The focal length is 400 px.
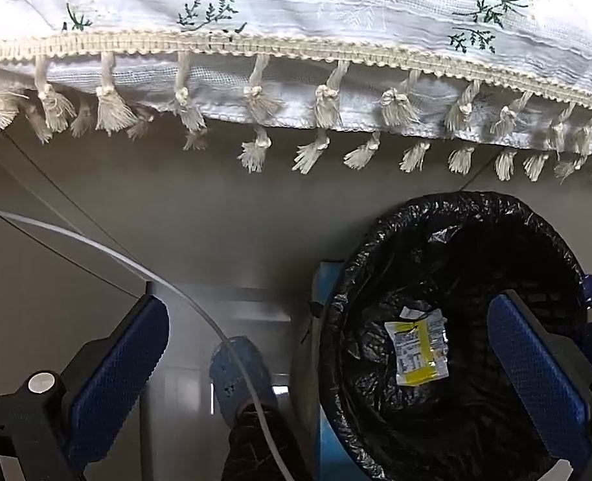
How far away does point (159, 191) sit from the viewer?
34.7 cm

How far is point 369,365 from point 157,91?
0.457m

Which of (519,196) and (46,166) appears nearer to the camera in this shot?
(46,166)

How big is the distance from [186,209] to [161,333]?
299 millimetres

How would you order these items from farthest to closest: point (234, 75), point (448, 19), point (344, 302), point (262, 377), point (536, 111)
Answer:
point (262, 377) → point (344, 302) → point (536, 111) → point (234, 75) → point (448, 19)

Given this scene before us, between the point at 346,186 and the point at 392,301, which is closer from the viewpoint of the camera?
the point at 346,186

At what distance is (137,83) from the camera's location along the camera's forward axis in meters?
0.142

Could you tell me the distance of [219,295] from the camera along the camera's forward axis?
91.4cm

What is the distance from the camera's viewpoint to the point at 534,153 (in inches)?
8.76

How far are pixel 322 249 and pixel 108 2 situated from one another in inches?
17.07

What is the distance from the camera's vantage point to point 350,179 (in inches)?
12.43

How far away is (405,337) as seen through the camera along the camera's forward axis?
1.733ft

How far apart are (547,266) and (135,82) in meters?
0.392

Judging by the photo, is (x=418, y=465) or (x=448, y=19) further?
(x=418, y=465)

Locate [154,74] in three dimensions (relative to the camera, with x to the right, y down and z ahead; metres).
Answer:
(-0.057, -0.063, 0.140)

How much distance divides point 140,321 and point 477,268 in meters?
0.407

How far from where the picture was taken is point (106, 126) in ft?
0.490

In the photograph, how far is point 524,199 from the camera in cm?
34.8

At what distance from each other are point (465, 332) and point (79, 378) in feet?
1.701

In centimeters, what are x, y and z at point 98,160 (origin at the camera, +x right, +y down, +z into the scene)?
(-16.1, -6.0, 29.1)

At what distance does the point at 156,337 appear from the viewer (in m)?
0.103

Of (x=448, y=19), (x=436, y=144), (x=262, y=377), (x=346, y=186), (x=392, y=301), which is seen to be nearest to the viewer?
(x=448, y=19)

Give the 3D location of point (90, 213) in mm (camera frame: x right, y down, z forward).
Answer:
(-235, -25, 413)
